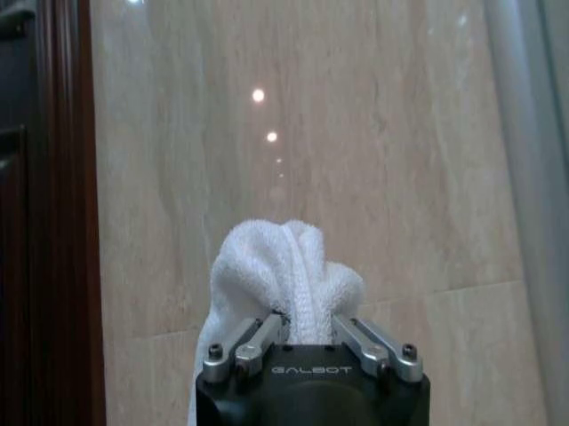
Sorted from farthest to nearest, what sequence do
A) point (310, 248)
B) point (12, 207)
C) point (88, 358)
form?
point (12, 207)
point (88, 358)
point (310, 248)

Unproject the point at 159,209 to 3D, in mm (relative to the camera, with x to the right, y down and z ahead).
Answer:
(-179, -10, 405)

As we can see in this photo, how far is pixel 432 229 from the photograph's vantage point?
38.2 cm

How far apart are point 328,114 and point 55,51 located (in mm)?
410

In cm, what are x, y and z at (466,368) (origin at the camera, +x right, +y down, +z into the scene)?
(22.9, 14.4, 36.5)

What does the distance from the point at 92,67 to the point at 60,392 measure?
1.138 feet

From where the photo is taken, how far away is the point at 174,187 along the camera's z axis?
1.330 feet

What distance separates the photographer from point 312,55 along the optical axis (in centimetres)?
40.9

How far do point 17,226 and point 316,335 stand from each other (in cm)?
58.0

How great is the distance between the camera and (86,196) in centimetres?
39.5

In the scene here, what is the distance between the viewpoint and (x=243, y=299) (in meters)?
0.213

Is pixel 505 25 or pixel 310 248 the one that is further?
pixel 505 25

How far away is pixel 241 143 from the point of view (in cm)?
40.4

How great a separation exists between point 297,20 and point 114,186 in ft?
1.045

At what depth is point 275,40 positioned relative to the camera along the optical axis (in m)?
0.414

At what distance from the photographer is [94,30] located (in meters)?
0.435

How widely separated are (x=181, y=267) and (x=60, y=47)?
306 mm

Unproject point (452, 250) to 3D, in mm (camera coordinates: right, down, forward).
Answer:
(218, 32, 379)

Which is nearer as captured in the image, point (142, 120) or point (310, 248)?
point (310, 248)

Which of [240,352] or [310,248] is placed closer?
[240,352]

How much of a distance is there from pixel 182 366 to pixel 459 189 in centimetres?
41.1

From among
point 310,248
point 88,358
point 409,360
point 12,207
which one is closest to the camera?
point 409,360

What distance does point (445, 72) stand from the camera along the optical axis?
0.398m
